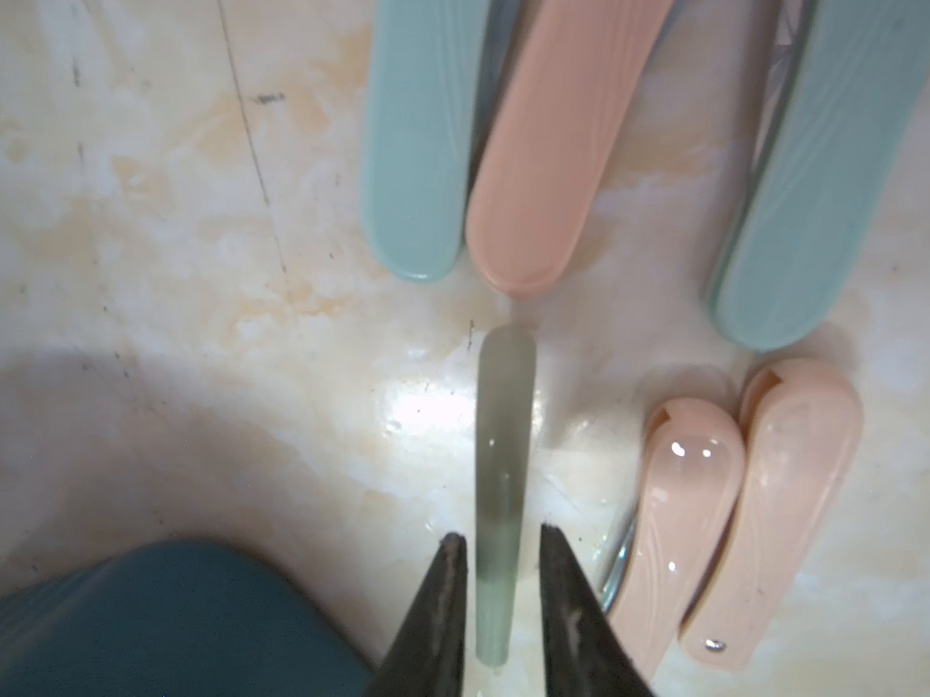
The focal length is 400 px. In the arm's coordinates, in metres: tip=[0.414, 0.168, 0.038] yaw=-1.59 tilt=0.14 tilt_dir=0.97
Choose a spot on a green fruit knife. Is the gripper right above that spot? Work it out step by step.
Green fruit knife: at (504, 443)
Going straight down, the gripper lands at: (513, 514)
Offset right in the image ≈ -0.002 m
Offset up in the image ≈ 0.019 m
Image right, in the arm's axes = (cos(yaw), sin(yaw)) = (cos(-1.59), sin(-1.59)) = (-0.019, -1.000)
Image up, in the arm's axes = (-sin(yaw), cos(yaw)) = (1.000, -0.019)
Move = offset right · image right + offset up · image up = -0.002 · (-0.019, -1.000) + 0.019 · (1.000, -0.019) = (0.019, 0.002) m
Goal = tip + move = (0.414, 0.168) + (0.019, 0.002) = (0.433, 0.170) m
Length of the move = √(0.019² + 0.002²) = 0.019 m
Lined up (within 0.02 m)? 0.019 < 0.02, so yes
